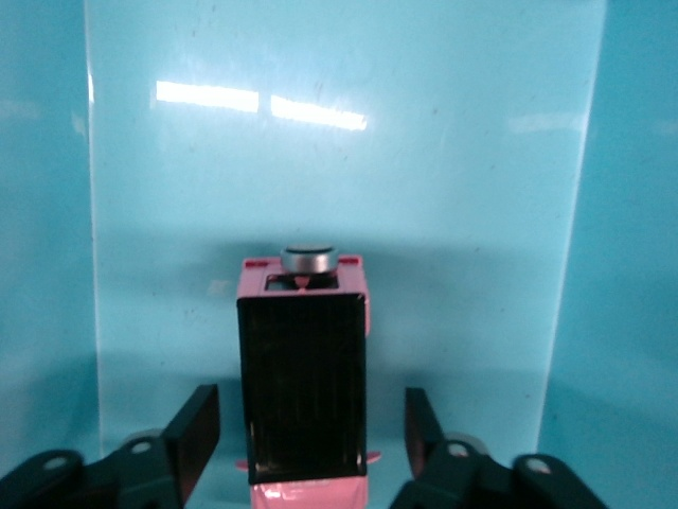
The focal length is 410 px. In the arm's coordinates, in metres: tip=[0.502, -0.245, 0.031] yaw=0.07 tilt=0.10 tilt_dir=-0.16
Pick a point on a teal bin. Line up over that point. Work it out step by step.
Teal bin: pixel (481, 147)
Spot straight below the gripper: (314, 405)
Offset right in the image ≈ 0.079 m
Offset up in the image ≈ 0.104 m
Image right, in the arm's axes = (cos(yaw), sin(yaw)) = (cos(0.07), sin(0.07)) = (0.998, 0.070)
Image up, in the arm's axes = (-sin(yaw), cos(yaw)) = (-0.070, 0.998)
Move = offset right · image right + offset up · image up = 0.079 · (0.998, 0.070) + 0.104 · (-0.070, 0.998) = (0.072, 0.109) m
New position = tip + move = (0.502, -0.245) + (0.072, 0.109) = (0.574, -0.136) m
Length of the move = √(0.072² + 0.109²) = 0.131 m
Lined up before the move (within 0.02 m)? 0.131 ≥ 0.02, so no
